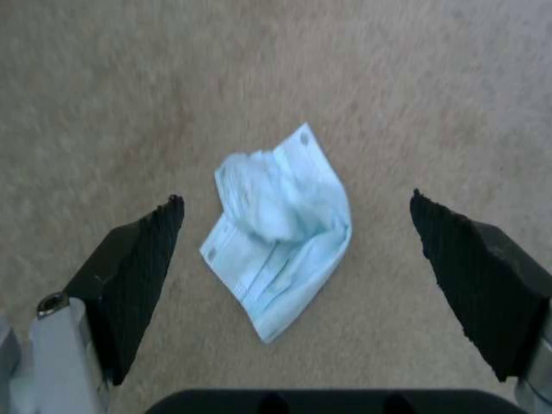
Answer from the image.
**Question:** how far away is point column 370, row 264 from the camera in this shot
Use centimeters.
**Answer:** 20.7

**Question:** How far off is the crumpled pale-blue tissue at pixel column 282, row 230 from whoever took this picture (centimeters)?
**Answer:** 19.3

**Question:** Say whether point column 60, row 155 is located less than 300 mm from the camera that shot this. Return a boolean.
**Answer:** true

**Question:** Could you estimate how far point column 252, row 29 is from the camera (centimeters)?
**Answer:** 25.0

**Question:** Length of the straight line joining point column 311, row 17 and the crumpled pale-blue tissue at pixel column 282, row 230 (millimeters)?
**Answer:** 160

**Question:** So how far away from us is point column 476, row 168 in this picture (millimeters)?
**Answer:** 232

